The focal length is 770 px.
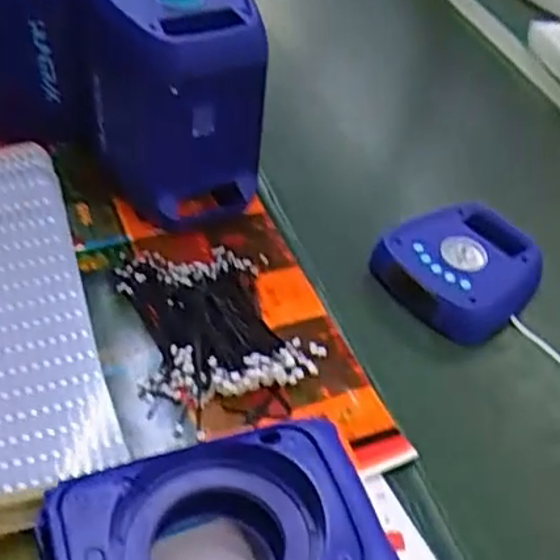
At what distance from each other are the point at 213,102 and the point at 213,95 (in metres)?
0.01

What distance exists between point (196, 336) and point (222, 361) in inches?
1.52

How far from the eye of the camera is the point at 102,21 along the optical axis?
0.74m

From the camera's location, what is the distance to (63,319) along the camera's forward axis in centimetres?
74.0

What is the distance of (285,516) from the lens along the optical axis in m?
0.55

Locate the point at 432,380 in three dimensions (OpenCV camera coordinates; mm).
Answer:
(165, 110, 827)

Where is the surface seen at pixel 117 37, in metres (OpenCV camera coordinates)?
(-0.151, -0.225, 0.733)

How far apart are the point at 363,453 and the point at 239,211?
1.034ft

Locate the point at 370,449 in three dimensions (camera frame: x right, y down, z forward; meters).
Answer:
(0.081, 0.151, 0.679)

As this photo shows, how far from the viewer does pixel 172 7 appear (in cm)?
70.9

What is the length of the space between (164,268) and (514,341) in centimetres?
37.4

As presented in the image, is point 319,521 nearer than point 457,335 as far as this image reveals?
Yes

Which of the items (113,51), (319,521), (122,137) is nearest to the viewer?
(319,521)

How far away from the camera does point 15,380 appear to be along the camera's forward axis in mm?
685

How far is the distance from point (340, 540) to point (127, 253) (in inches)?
15.93

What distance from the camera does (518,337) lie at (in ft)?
2.67

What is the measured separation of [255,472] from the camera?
0.57 metres

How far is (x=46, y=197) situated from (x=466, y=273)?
445 millimetres

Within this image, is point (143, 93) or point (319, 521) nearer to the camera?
point (319, 521)

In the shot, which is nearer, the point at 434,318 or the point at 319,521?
the point at 319,521

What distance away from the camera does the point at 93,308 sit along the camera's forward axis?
776 millimetres

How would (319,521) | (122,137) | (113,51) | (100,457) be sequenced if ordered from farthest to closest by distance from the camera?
1. (122,137)
2. (113,51)
3. (100,457)
4. (319,521)

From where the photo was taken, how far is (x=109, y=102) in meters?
0.83
